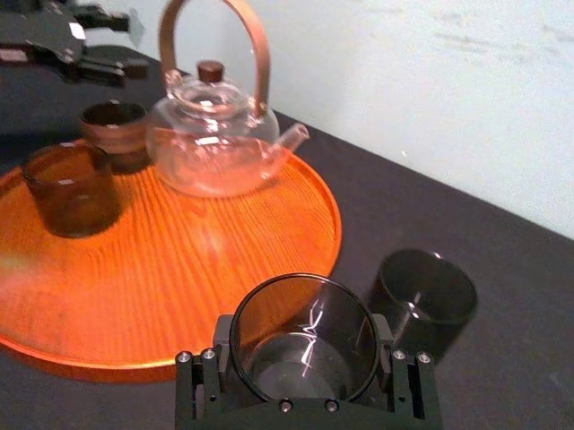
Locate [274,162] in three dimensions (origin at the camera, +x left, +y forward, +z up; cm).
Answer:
(1.4, 36.2, 5.9)

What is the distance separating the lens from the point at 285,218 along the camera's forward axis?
1.188 ft

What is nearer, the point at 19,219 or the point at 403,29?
the point at 19,219

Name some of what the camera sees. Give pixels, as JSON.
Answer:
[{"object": "glass", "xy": [304, 334]}]

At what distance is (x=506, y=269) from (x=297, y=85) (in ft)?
1.27

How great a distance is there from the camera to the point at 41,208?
290 millimetres

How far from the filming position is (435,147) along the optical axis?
1.480 feet

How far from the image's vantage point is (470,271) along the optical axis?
0.33 m

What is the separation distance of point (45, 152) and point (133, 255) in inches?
5.04

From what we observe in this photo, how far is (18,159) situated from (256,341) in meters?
0.39

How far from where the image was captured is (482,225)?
389mm

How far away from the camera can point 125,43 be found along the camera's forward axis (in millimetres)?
807

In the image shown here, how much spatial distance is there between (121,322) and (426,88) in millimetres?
409

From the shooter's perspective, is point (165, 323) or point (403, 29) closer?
point (165, 323)

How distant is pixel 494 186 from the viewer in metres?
0.42

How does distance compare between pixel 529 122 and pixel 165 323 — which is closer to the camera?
pixel 165 323

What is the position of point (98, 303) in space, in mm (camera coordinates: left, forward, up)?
(142, 261, -62)

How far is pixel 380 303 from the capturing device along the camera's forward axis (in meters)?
0.24
